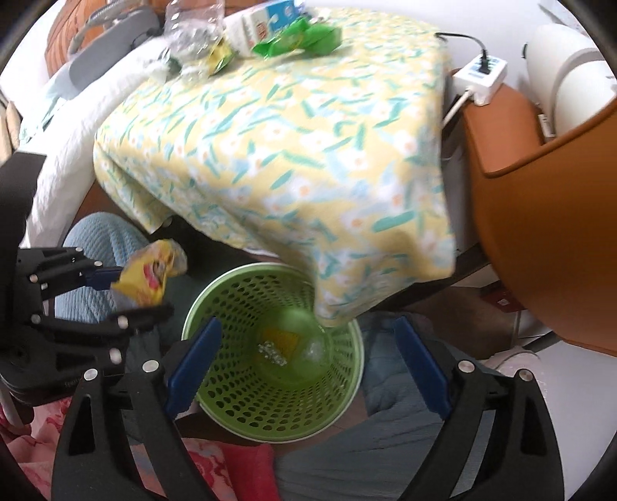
What's the camera's distance to the spot at pixel column 329, row 320? Report lengths in centimetres.
25.8 cm
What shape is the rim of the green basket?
The rim is round.
Does the green perforated basket at pixel column 231, row 385 appear closer to the camera than the crumpled yellow wrapper at pixel column 150, row 278 in this picture? True or false?
false
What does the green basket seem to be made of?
It seems to be made of plastic.
what is distance of the spot at pixel column 320, row 391 to the camera
Report lengths in centimetres.
39.8 cm
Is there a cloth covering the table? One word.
Yes
